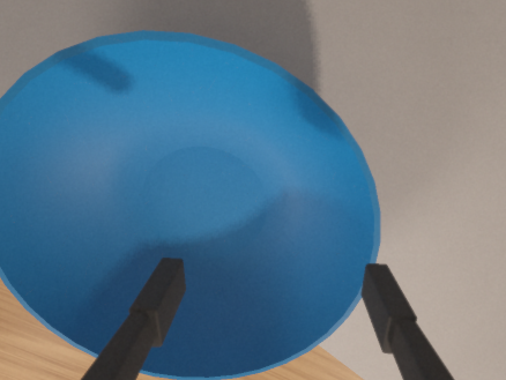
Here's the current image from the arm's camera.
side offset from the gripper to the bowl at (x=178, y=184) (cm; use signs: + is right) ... -5.8
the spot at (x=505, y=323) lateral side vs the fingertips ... right
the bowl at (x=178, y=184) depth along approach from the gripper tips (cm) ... 6.6
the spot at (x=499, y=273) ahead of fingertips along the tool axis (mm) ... 77
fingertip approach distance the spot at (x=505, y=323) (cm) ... 7.9
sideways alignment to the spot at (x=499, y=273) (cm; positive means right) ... 15.8
